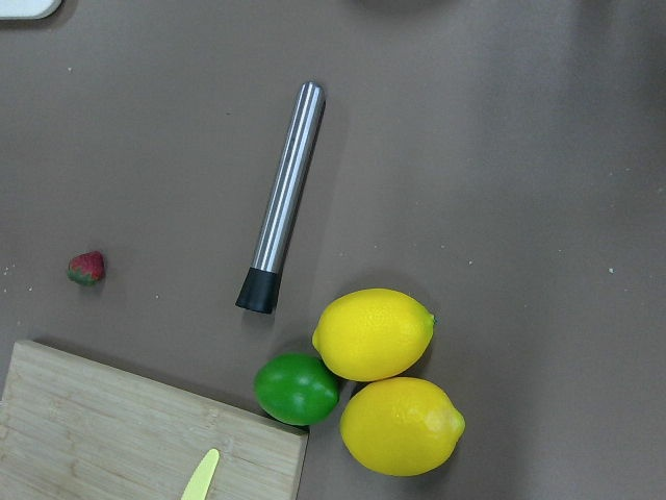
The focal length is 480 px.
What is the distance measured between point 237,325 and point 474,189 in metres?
0.237

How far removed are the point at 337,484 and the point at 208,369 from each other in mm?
151

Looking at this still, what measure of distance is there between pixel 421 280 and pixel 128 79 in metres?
0.378

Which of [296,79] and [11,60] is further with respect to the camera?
[11,60]

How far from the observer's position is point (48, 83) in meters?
0.552

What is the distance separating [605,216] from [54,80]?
1.903ft

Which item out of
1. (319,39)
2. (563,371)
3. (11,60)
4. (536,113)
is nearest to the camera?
(563,371)

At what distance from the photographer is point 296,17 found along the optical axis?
0.458 metres

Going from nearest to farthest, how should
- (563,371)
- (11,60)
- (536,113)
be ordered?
(563,371) < (536,113) < (11,60)

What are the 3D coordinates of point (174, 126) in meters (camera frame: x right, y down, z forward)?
(-0.162, -0.123, 0.487)

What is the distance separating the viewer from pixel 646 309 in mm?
337

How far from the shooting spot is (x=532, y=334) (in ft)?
1.176

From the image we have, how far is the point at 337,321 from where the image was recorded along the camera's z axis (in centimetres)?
35.0

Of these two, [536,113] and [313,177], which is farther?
[313,177]

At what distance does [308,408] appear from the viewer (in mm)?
362

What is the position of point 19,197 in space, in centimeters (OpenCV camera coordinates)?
(-35.7, -5.8, 54.3)

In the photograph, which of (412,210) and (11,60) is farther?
(11,60)

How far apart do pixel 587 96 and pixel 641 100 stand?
0.037m

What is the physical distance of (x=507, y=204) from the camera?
0.376 metres

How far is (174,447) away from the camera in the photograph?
1.390ft

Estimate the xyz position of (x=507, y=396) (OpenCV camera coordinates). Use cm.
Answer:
(12.9, 11.0, 35.9)

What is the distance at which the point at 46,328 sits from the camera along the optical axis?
507 millimetres

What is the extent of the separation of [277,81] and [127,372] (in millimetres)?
310
